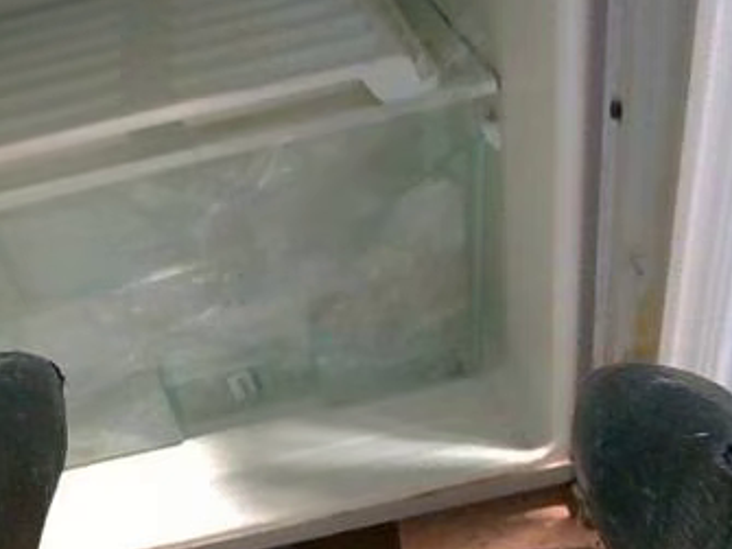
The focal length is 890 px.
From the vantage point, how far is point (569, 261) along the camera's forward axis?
48.1 centimetres

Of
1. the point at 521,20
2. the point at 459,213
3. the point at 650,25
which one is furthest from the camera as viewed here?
the point at 459,213

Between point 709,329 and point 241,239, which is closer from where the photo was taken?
point 709,329

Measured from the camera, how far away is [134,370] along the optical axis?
59.8 cm

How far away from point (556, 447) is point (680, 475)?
0.524 m

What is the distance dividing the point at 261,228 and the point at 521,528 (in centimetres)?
27.6

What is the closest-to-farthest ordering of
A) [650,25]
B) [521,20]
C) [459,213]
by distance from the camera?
[650,25] < [521,20] < [459,213]

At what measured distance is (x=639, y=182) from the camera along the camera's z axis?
40.5 centimetres

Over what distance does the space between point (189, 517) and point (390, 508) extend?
137 mm

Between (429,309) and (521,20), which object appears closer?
(521,20)

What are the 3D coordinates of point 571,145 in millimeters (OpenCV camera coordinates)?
(98, -61, 442)

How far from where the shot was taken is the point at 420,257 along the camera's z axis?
0.589 m

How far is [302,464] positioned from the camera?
61.3 cm

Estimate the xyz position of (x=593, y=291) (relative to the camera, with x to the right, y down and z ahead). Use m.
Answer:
(0.118, 0.010, 0.477)

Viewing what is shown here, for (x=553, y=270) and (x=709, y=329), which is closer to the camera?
(x=709, y=329)

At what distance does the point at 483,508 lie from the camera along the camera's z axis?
0.631 m

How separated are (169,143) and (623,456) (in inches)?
17.37

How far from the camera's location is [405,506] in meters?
0.596

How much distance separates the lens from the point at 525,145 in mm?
498

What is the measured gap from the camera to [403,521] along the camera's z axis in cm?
63.2

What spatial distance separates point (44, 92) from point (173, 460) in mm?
269

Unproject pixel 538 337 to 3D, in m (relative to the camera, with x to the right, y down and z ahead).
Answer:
(0.105, 0.040, 0.552)

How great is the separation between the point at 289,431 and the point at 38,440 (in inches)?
21.97
